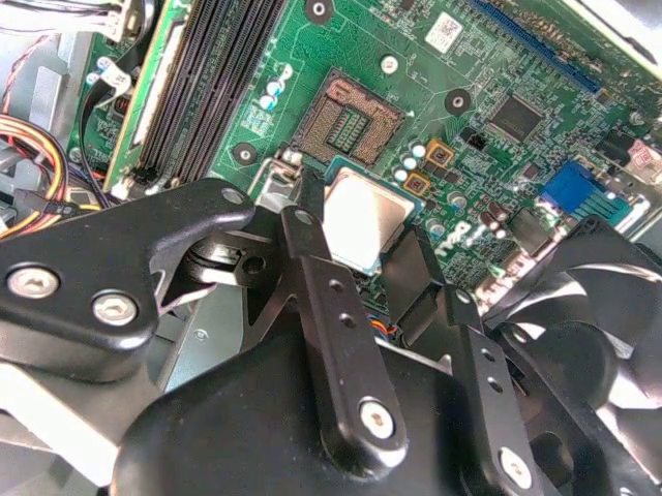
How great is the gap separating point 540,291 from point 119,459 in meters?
0.183

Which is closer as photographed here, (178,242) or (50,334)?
(50,334)

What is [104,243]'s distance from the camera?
2.87 inches

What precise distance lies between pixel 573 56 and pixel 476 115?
0.049 m

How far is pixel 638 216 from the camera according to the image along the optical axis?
189mm

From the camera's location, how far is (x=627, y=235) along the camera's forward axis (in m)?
0.192

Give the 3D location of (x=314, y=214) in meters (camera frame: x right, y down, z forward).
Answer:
(-0.004, -0.009, 0.120)

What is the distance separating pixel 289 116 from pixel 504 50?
102 millimetres

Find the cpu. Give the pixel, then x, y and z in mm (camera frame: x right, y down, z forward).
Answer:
(362,216), at (12, -11, 151)

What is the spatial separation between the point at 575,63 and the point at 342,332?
15.8 centimetres

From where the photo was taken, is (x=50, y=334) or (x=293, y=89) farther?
(x=293, y=89)

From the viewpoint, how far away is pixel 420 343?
119 millimetres

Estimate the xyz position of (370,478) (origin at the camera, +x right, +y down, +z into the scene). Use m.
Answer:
(0.006, 0.034, 0.060)

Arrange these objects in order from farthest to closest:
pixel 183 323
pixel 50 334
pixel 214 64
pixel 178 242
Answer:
pixel 183 323 > pixel 214 64 > pixel 178 242 > pixel 50 334

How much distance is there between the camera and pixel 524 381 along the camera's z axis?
0.365 feet

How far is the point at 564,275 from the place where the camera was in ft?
0.583

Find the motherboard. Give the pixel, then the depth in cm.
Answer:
(497, 62), 18.4 cm

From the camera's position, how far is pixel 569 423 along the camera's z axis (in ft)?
0.320

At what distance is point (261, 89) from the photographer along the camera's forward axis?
0.631ft

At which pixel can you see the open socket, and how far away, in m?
(347, 124), 0.198 m
